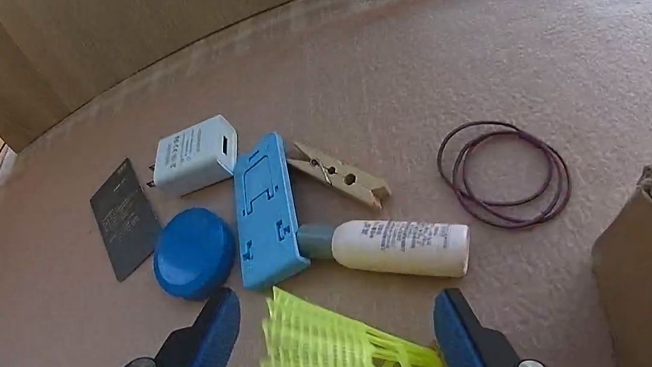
Give the position of the white charger in the camera frame (x right, y down, z forward), in millimetres. -> (-77, -24, 197)
Estimate where the dark card is relative to the camera in 3D, returning x, y, z in millimetres with axes x right, y down, z forward. -> (-145, 16, 230)
What are the camera-frame x, y, z coordinates of the blue round lid, in millimetres? The axes are x right, y down, z forward. -> (-71, 34, 179)
If the camera's axes are x right, y down, z forward, what are the coordinates of the wooden clothespin relative to the camera, in millimetres? -> (4, -10, 171)
Identify the white bottle and give its position relative to the camera as x, y, z in millimetres, using the axes x right, y down, z forward. -> (24, 20, 140)
